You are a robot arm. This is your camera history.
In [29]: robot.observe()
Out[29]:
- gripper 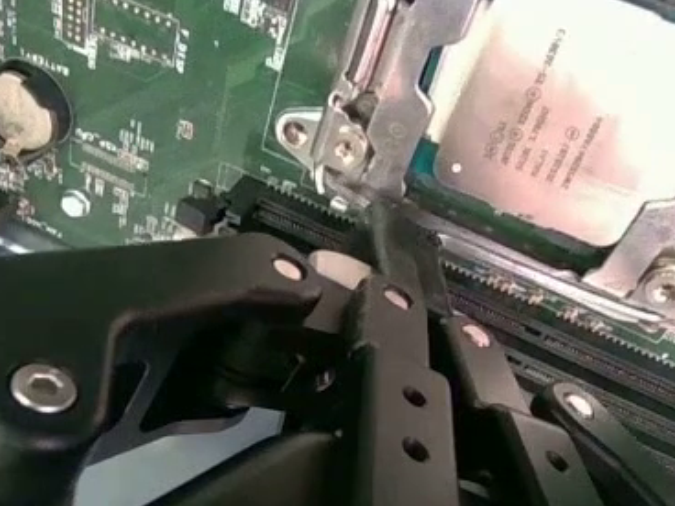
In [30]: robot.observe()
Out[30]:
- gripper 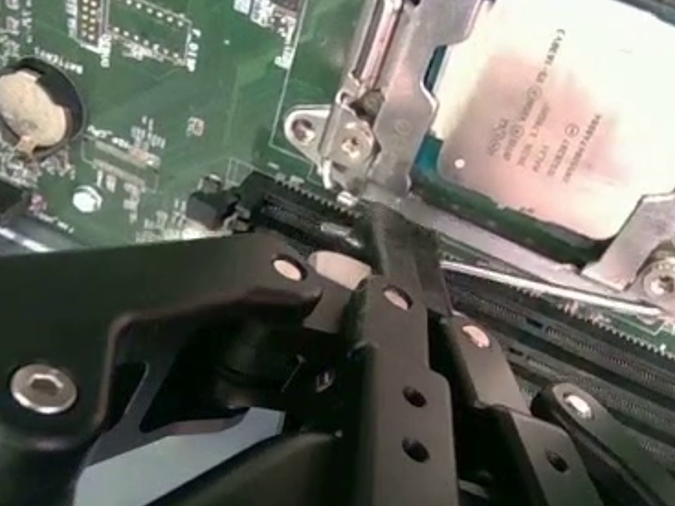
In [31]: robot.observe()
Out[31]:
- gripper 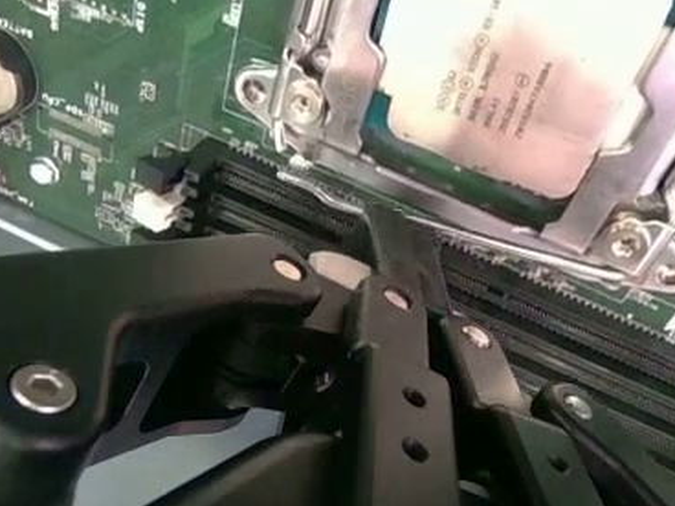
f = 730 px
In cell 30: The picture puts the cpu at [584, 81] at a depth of 13 centimeters.
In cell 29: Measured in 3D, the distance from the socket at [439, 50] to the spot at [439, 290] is 5 centimeters.
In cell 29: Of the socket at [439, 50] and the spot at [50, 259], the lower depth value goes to the spot at [50, 259].
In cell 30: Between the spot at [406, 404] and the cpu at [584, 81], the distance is 7 centimeters.
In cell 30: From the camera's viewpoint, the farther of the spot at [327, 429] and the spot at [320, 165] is the spot at [320, 165].
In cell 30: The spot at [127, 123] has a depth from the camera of 18 centimeters.
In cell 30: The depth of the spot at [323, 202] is 17 centimeters.
